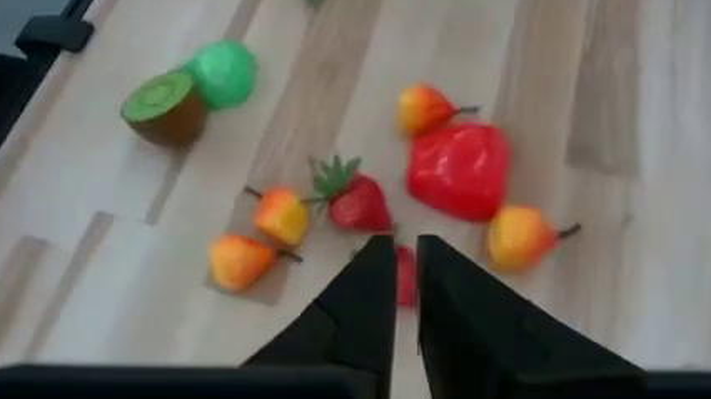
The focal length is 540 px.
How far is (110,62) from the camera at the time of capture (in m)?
0.386

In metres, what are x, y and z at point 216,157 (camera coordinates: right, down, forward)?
(-0.087, -0.026, 0.338)

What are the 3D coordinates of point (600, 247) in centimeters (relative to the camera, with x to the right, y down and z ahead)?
(12.5, 2.4, 27.8)

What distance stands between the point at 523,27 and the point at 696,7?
0.105 metres

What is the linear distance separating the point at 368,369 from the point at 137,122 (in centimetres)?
29.3

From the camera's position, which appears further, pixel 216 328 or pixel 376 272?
pixel 216 328

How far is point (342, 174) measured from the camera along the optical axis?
0.286 metres

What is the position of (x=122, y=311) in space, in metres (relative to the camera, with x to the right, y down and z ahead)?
(-0.130, 0.062, 0.307)

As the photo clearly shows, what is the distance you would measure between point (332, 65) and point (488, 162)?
0.129 m

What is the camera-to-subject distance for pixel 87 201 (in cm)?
34.1

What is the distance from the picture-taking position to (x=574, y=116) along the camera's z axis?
0.309 m

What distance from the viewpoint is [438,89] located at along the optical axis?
33.2 centimetres

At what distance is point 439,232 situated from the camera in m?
0.295

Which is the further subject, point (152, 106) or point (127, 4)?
point (127, 4)

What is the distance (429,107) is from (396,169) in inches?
1.59

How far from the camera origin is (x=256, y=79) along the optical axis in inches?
14.08

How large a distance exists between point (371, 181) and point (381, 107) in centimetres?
6.6

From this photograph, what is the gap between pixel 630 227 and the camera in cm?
27.9

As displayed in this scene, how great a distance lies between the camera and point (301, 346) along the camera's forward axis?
0.063 metres

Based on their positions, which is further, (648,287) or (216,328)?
(216,328)

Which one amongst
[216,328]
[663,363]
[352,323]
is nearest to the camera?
[352,323]

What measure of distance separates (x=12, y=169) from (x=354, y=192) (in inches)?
9.59

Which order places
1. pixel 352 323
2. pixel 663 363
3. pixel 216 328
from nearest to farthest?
pixel 352 323, pixel 663 363, pixel 216 328
